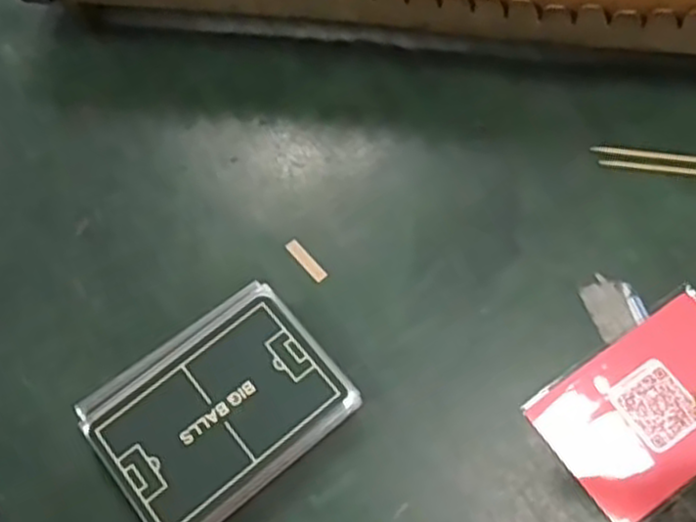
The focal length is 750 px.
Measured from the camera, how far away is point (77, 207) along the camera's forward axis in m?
0.33

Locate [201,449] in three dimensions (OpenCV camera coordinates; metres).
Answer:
(-0.053, 0.068, 0.272)

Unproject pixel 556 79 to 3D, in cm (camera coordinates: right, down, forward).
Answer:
(9.7, -8.5, 35.9)

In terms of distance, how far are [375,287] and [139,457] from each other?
11.6 cm

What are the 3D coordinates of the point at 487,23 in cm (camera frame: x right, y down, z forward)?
(6.1, -10.4, 33.6)

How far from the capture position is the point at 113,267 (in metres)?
0.32

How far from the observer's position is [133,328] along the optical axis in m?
0.31

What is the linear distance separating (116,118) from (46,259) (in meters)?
0.08

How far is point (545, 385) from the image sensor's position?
0.988 feet

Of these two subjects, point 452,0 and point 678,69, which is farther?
point 678,69

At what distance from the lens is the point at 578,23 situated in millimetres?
329

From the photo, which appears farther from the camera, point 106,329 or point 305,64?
point 305,64

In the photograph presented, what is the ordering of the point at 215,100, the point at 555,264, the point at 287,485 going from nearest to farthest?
the point at 287,485, the point at 555,264, the point at 215,100

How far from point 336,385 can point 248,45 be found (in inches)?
7.16

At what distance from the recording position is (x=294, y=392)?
0.28 metres

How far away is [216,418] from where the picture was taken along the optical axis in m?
0.28

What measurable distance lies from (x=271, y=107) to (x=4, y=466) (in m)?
0.19

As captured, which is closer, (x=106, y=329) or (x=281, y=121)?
(x=106, y=329)

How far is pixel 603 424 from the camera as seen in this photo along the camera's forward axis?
0.959ft

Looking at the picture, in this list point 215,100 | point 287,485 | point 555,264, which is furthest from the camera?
point 215,100

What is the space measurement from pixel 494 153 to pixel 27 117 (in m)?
0.22

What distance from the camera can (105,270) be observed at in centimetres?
31.9

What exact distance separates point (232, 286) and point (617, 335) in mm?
158
